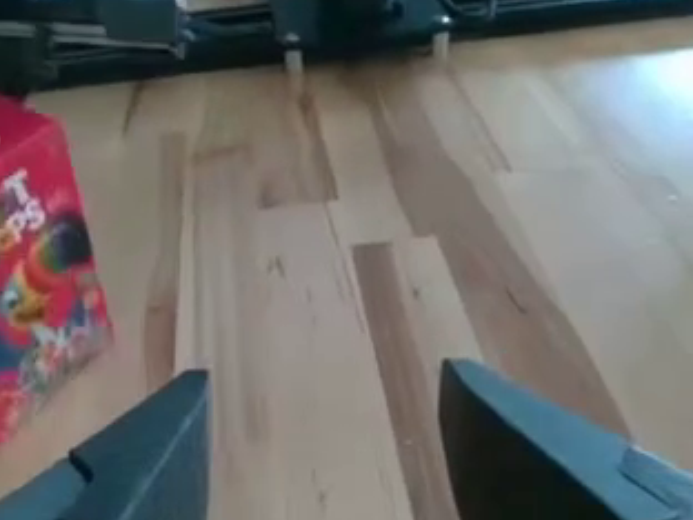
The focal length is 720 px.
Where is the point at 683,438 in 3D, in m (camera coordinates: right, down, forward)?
(0.123, 0.066, 0.282)

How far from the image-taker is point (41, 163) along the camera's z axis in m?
0.243

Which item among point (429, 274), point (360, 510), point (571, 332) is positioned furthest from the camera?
point (429, 274)

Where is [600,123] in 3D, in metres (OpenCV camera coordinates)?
(0.152, -0.083, 0.457)

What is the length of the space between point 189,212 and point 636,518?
0.358m

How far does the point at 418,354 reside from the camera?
0.316m

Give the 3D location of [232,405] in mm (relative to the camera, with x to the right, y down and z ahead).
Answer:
(-48, 60, 296)

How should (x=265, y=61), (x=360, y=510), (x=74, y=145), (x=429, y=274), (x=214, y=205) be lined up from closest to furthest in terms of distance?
1. (x=360, y=510)
2. (x=429, y=274)
3. (x=214, y=205)
4. (x=74, y=145)
5. (x=265, y=61)

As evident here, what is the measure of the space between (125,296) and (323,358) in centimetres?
10.7

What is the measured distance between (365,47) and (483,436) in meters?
0.472

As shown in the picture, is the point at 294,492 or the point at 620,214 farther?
the point at 620,214

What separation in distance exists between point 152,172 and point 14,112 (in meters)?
0.187

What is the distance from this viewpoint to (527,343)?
1.051 feet

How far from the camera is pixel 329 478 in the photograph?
26.9cm

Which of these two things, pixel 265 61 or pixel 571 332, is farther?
pixel 265 61

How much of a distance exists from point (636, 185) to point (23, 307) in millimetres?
318

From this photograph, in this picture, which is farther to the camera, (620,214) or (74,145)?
(74,145)

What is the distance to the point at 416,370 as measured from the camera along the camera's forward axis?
0.310 m

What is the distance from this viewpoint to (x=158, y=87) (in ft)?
1.707

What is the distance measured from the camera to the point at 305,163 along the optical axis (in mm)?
434

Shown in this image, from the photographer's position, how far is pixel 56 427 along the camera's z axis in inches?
11.30

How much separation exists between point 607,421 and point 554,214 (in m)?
0.132

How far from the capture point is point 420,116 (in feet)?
1.543
